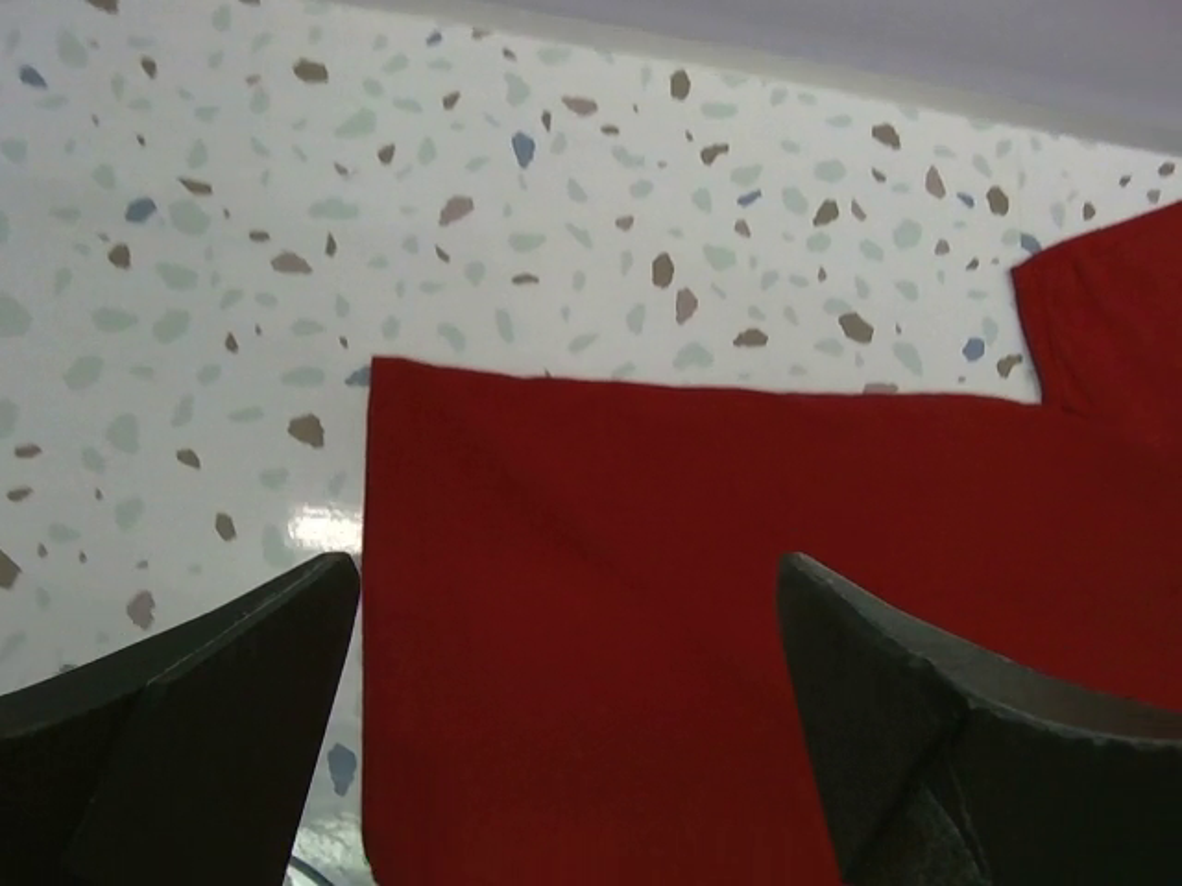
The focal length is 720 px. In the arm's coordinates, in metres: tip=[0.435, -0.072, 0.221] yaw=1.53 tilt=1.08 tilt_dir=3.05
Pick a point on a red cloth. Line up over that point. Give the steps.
Red cloth: at (580, 711)
Where the gripper would land: (535, 599)
Offset right in the image ≈ 0.022 m
Offset up in the image ≈ -0.052 m
Image right, in the arm's axes = (cos(yaw), sin(yaw)) = (cos(1.53), sin(1.53)) = (0.041, 0.999)
Image up, in the arm's axes = (-sin(yaw), cos(yaw)) = (-0.999, 0.041)
Move = offset right × image right + offset up × image up = 0.022 × (0.041, 0.999) + (-0.052) × (-0.999, 0.041) = (0.053, 0.020) m
Target = tip + move = (0.435, -0.072) + (0.053, 0.020) = (0.488, -0.052) m
Length of the move = √(0.053² + 0.020²) = 0.057 m
Lined up already (within 0.02 m)? 0.057 ≥ 0.02, so no
